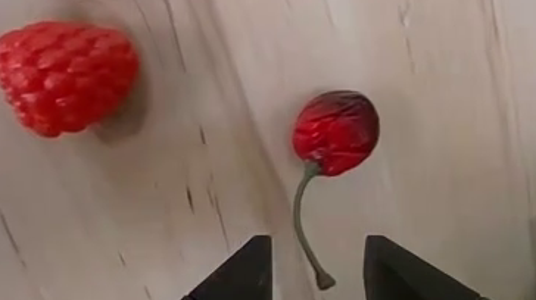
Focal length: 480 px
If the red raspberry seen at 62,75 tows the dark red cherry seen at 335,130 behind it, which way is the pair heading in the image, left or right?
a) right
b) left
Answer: b
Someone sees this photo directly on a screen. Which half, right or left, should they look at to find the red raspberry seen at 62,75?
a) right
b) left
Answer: b
